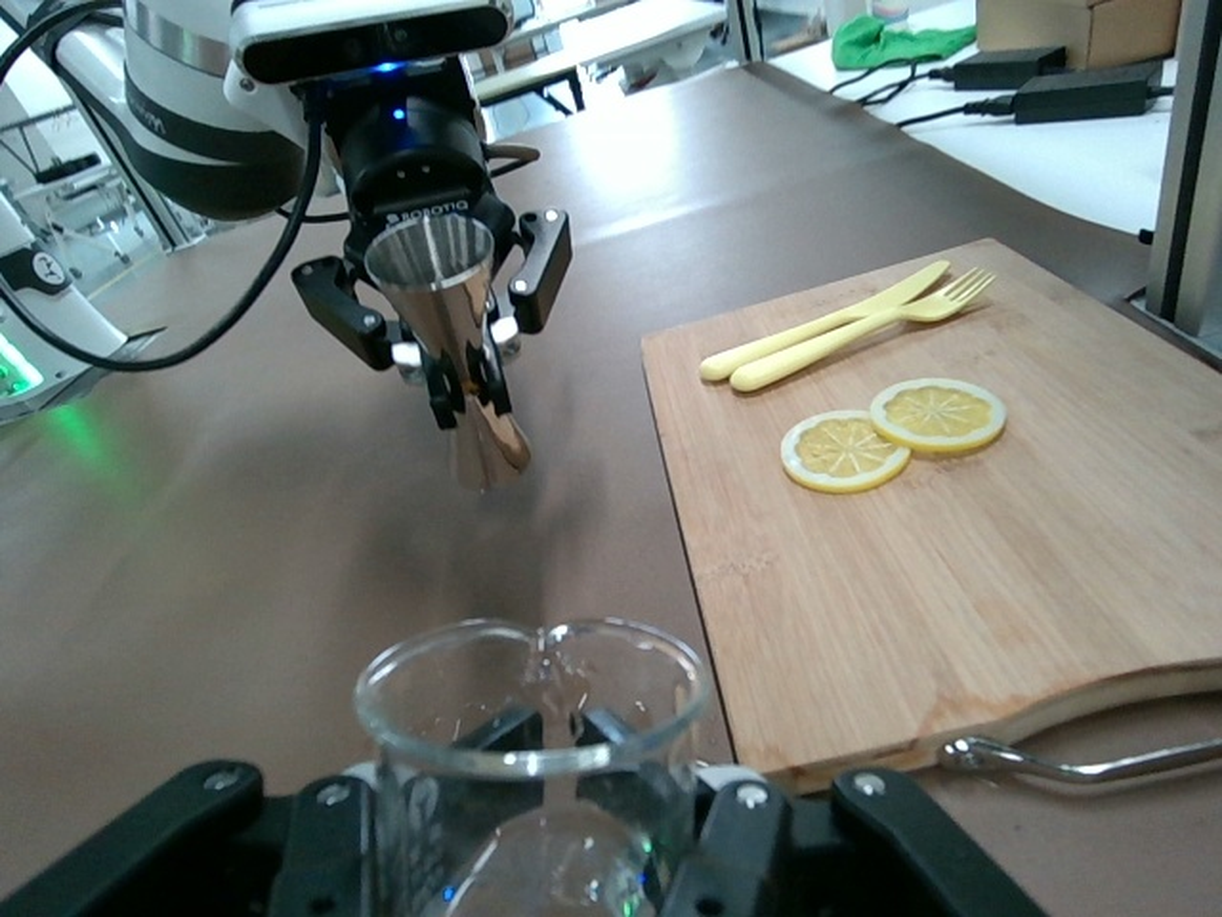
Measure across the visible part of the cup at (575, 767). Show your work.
Real size ≈ 4.9 cm
Edge pixels: (377, 767), (694, 767)
Size in pixels = 694 - 377 = 317 px
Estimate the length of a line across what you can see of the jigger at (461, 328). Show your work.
Real size ≈ 10.7 cm
Edge pixels: (414, 217), (522, 470)
Size in pixels = √((522 - 414)² + (470 - 217)²) = 275 px
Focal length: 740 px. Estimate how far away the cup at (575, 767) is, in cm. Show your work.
Distance from the camera = focal length · real size / size in pixels = 740 · 4.9 / 317 = 11.4 cm
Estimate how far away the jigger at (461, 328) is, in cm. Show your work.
Distance from the camera = focal length · real size / size in pixels = 740 · 10.7 / 275 = 28.8 cm
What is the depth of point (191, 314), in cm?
99.1
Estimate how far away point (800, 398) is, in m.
0.386
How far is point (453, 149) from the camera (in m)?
0.288
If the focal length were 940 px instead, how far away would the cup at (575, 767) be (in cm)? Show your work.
Distance from the camera = focal length · real size / size in pixels = 940 · 4.9 / 317 = 14.5 cm
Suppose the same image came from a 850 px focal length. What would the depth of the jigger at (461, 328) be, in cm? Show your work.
Distance from the camera = focal length · real size / size in pixels = 850 · 10.7 / 275 = 33.1 cm
